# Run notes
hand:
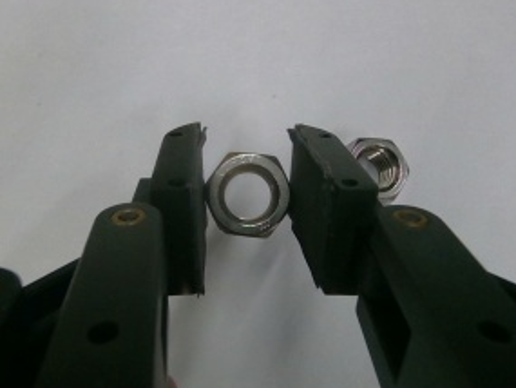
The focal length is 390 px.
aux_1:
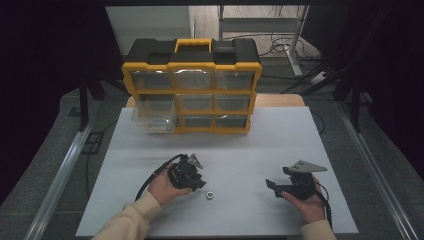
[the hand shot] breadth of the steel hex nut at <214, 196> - 0.019 m.
